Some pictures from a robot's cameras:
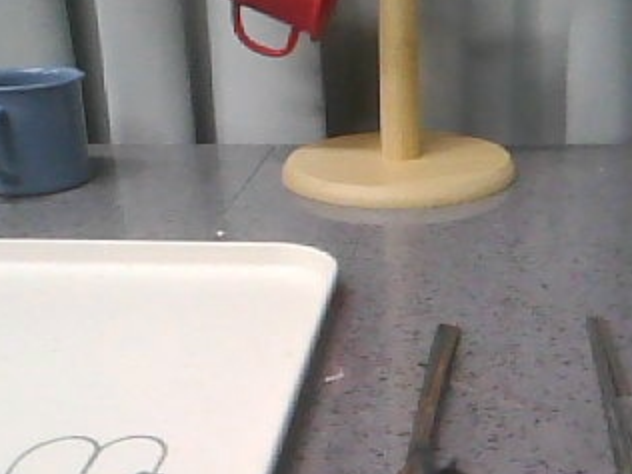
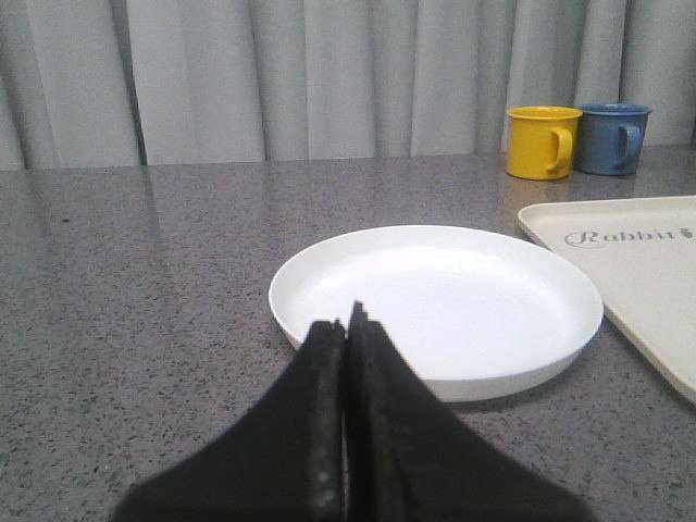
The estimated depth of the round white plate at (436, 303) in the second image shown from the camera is 13.0 inches.
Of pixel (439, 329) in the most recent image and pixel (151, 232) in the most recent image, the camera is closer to pixel (439, 329) in the most recent image.
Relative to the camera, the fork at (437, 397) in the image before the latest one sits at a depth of 13.3 inches.
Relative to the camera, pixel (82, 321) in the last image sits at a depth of 12.9 inches.
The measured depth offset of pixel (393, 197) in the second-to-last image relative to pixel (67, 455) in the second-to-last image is 9.5 inches.
